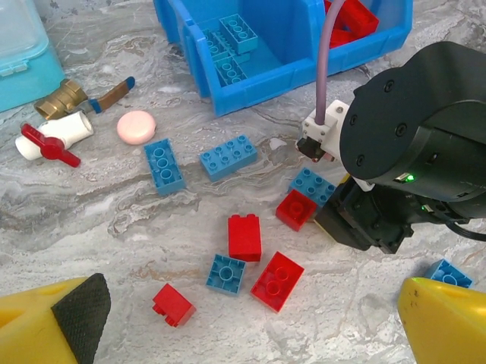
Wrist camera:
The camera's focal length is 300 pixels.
does the gripper need to shift left to line up with the small blue square at <226, 274>
(Y/N)
Y
Does the TCP fall short of the small blue square at <226, 274> after 10 inches along its heading? (Y/N)
N
